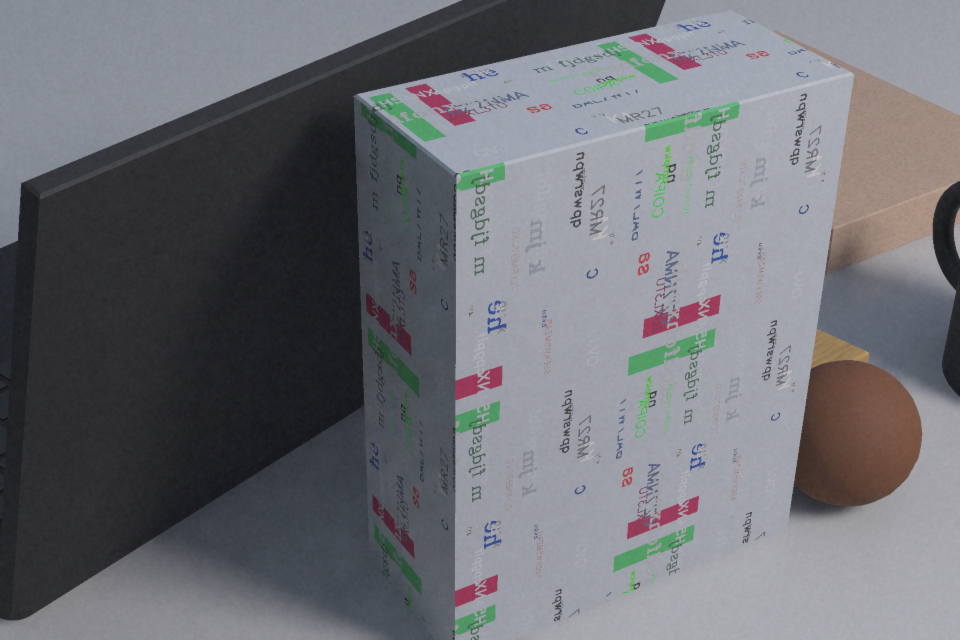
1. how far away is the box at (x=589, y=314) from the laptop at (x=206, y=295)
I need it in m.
0.126
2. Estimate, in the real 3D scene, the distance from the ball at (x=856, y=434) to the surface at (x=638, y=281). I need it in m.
0.134
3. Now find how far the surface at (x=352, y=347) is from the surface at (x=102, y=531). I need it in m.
0.124
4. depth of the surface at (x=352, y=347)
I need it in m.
0.631
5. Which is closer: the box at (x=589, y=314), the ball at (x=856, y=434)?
box
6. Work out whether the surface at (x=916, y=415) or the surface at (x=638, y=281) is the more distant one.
surface at (x=916, y=415)
